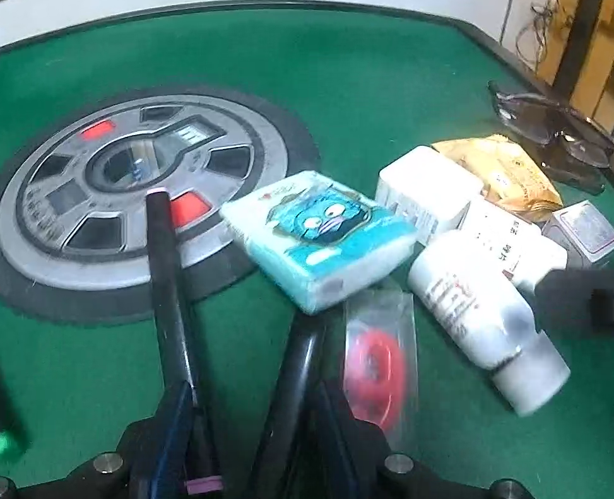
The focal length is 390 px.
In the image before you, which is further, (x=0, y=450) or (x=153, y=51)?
(x=153, y=51)

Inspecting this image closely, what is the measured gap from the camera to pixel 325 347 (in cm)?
14.0

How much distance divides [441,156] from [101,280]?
0.186 m

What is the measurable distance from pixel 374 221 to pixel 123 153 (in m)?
0.167

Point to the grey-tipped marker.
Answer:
(279, 419)

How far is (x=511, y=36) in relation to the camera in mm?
1125

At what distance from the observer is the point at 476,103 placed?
0.317m

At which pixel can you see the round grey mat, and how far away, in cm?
(135, 200), 19.2 cm

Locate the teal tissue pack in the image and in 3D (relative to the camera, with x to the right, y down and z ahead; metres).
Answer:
(321, 238), at (0.005, -0.004, 0.144)

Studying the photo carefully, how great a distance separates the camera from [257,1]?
49.2 centimetres

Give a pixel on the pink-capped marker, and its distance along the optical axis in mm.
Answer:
(173, 300), 140 mm

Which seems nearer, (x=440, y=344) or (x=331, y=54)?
(x=440, y=344)

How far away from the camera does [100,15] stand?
3.015 feet

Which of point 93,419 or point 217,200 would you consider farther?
point 217,200

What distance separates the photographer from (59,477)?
0.323 feet

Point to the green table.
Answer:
[594, 496]

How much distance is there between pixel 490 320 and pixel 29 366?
184 millimetres

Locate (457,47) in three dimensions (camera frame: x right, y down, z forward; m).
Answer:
(0.206, -0.268, 0.435)

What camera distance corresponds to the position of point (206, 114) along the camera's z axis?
0.837 feet

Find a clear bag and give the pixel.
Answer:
(378,363)

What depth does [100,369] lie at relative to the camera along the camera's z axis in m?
0.129

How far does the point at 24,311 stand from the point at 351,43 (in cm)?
40.0

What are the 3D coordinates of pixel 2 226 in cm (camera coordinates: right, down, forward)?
(-17.5, -1.9, 17.4)
